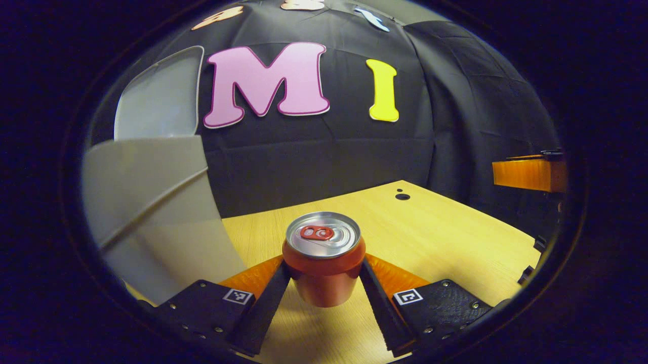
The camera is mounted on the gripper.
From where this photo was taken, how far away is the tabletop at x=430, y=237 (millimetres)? 328 millimeters
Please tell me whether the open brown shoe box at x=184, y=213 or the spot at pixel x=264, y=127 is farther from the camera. I can't see the open brown shoe box here.
